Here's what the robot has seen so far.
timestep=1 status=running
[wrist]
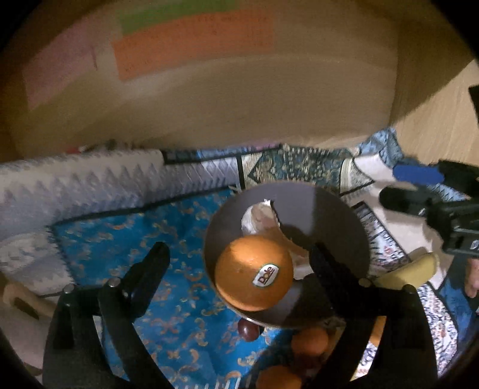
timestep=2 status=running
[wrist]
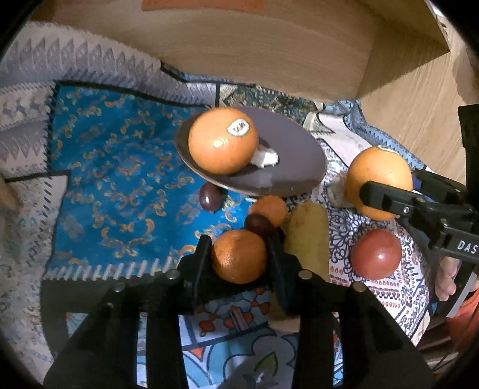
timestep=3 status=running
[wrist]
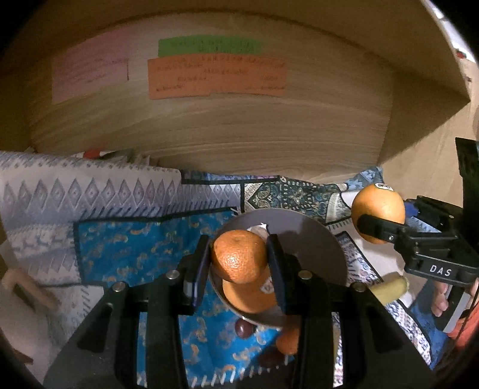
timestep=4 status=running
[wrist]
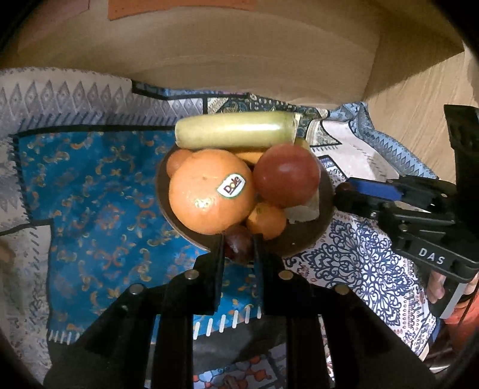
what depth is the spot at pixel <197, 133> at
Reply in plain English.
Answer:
Along the camera's viewing axis, the spot at pixel <197, 133> is 6.0 inches out.
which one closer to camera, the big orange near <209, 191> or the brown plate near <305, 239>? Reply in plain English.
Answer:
Between the big orange near <209, 191> and the brown plate near <305, 239>, the one closer to the camera is the big orange.
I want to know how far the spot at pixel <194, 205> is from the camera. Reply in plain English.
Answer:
In camera coordinates, the spot at pixel <194, 205> has a depth of 4.6 inches.
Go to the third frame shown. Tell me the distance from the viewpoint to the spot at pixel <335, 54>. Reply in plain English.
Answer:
The camera sees the spot at pixel <335, 54> at a depth of 8.5 inches.
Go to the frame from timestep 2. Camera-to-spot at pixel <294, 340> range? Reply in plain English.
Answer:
As far as I can tell, the spot at pixel <294, 340> is 3.6 inches from the camera.
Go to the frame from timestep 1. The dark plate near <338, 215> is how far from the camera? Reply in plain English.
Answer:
From where the picture was taken, the dark plate near <338, 215> is about 8.4 inches away.
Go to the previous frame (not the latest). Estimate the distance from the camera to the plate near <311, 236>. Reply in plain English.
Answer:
The distance between the lens and the plate near <311, 236> is 10.6 inches.
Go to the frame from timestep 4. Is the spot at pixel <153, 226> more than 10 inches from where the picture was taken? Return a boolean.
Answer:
False
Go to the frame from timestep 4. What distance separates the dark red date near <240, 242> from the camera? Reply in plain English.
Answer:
As far as I can tell, the dark red date near <240, 242> is 4.4 inches from the camera.
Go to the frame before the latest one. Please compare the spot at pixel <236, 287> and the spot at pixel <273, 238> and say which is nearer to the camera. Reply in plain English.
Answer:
The spot at pixel <236, 287> and the spot at pixel <273, 238> differ in depth, and the closer of them is the spot at pixel <273, 238>.
